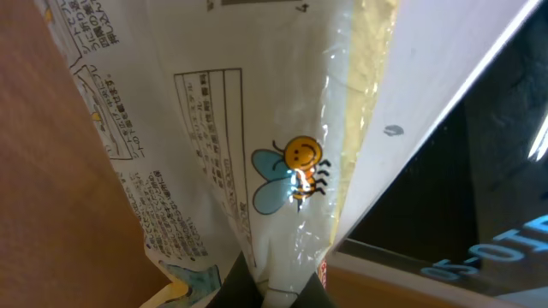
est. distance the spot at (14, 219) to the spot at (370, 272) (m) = 0.851
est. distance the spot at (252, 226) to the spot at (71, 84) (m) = 0.310
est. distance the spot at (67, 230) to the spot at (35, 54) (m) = 0.205
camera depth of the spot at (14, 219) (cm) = 26.4
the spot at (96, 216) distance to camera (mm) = 377
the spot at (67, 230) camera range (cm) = 33.2
